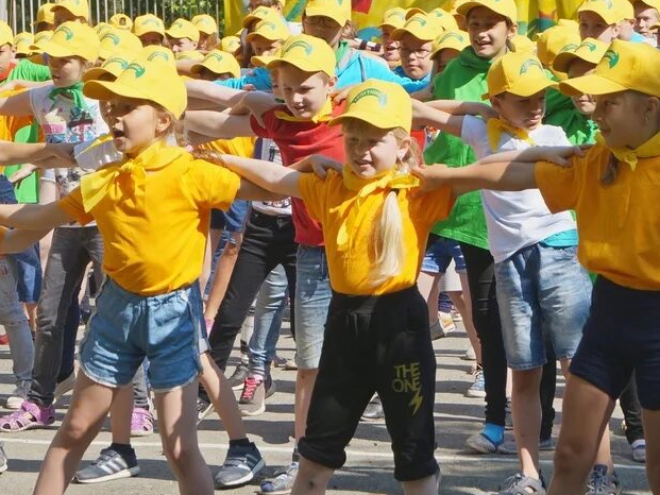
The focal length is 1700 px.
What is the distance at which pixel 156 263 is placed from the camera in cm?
614

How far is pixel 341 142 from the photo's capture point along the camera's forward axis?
7435mm

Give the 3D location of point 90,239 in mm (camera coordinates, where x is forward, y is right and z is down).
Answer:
(8735, -1223, -40)

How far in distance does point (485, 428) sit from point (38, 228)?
291 centimetres

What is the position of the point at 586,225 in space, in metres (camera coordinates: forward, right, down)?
(5.35, 0.81, -0.07)

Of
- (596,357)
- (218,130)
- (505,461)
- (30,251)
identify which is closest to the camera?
(596,357)

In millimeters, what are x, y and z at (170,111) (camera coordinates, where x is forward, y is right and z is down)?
(6150, -574, -492)

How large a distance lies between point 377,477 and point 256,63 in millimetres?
2735

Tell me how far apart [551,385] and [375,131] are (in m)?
2.83

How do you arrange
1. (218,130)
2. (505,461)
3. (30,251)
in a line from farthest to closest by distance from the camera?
(30,251) > (505,461) > (218,130)

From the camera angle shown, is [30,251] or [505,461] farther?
[30,251]

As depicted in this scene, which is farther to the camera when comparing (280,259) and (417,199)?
(280,259)

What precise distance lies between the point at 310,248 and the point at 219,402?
81cm

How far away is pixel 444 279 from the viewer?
34.5ft

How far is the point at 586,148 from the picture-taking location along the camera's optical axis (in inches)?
215

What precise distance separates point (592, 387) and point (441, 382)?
203 inches

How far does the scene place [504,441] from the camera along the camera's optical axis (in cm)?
852

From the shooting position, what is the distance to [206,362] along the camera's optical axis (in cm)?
756

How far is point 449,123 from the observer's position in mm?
7068

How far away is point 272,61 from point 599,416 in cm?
257

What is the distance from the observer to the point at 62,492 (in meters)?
6.19

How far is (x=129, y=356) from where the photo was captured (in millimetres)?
6187

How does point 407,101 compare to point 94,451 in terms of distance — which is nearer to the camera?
point 407,101
